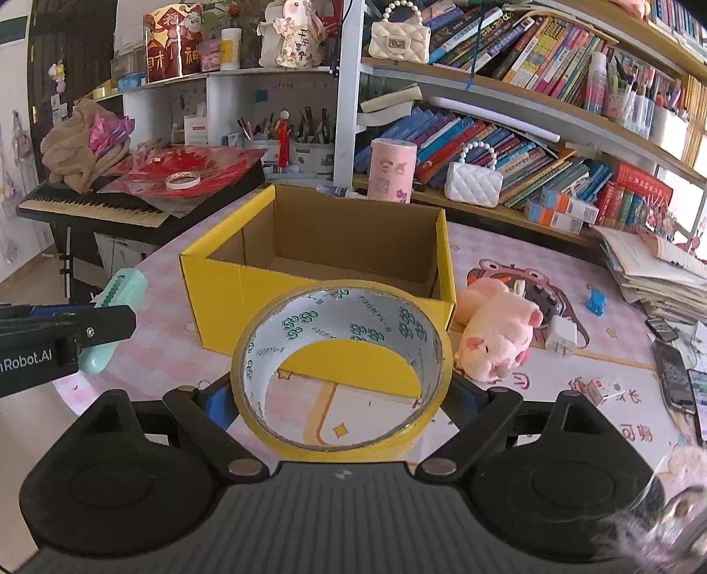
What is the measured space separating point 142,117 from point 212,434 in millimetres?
1287

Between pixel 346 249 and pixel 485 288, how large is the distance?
207 mm

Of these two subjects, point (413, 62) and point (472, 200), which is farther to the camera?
point (472, 200)

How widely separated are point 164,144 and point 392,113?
33.00 inches

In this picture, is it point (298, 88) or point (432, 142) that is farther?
point (298, 88)

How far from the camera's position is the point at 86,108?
78.6 centimetres

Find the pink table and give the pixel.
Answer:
(549, 377)

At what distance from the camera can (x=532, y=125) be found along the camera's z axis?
0.59 metres

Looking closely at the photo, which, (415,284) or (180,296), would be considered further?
(415,284)

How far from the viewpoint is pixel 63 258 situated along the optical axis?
1000 mm

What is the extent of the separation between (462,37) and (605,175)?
1.568 feet

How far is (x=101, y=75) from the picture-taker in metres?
1.01

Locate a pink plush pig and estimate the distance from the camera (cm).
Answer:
(495, 336), 31.3 cm

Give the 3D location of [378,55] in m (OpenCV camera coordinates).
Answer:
(0.078, -0.496, 0.557)

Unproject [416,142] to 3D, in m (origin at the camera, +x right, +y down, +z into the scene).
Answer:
(0.180, -0.357, 0.711)

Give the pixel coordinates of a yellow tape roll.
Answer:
[343,368]

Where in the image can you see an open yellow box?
(309,273)

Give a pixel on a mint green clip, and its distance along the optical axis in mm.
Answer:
[131,287], 168 mm

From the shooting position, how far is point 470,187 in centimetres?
66.3

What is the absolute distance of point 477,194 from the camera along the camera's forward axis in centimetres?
67.0

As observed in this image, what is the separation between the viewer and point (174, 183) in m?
0.63

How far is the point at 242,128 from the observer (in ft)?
2.86
